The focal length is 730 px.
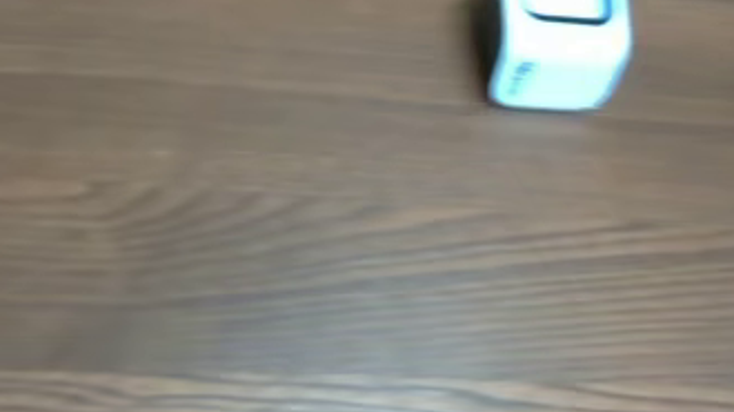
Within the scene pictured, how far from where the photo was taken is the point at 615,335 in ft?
1.457

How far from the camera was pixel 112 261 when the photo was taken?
1.348 feet

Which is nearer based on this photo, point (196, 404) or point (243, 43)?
point (196, 404)

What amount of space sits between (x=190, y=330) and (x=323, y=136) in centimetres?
16.4

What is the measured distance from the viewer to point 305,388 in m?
0.389

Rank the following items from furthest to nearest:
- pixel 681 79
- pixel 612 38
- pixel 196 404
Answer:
pixel 681 79 → pixel 612 38 → pixel 196 404

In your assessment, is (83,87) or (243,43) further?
(243,43)

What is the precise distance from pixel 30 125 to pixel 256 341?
0.202 metres

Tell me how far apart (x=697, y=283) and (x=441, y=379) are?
198mm

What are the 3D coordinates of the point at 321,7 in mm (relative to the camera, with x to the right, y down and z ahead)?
(-34, -149, 562)

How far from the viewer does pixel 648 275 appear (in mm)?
475

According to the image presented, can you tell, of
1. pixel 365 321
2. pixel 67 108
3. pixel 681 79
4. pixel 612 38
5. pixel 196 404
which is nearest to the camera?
pixel 196 404

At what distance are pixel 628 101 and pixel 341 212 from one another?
258mm

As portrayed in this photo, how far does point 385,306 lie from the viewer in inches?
16.79

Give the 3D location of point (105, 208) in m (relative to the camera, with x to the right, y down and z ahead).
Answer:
(-0.155, 0.002, 0.430)

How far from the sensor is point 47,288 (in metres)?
0.395

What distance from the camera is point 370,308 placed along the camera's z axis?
0.424m

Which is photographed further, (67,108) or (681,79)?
(681,79)

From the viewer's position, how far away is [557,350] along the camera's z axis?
0.431 m

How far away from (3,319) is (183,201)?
0.121m

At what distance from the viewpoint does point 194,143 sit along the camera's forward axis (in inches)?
18.45

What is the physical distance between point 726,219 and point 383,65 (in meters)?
0.270

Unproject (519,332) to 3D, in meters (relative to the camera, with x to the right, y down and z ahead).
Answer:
(0.092, 0.077, 0.433)
